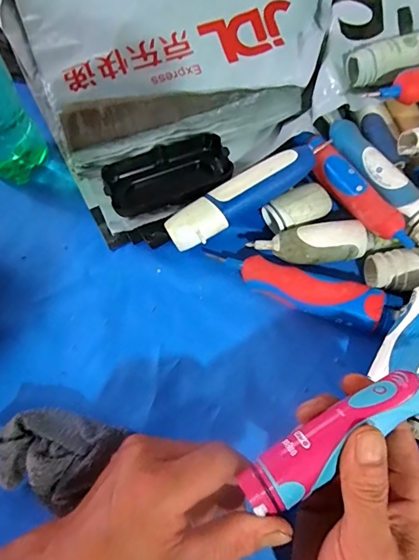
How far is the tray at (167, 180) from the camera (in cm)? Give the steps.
Endpoints: (103, 189), (229, 153)
Actual size ≈ 11.8 cm
Size in the image = sqrt((229 - 103)^2 + (189 - 153)^2) = 131 px
Focal length ≈ 420 px
Depth = focal length * actual size / size in the image = 420 * 11.8 / 131 = 37.8 cm
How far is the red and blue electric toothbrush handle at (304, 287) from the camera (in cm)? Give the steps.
Endpoints: (207, 255), (400, 308)
Actual size ≈ 16.5 cm
Size in the image = sqrt((400 - 207)^2 + (308 - 255)^2) = 200 px
Depth = focal length * actual size / size in the image = 420 * 16.5 / 200 = 34.6 cm
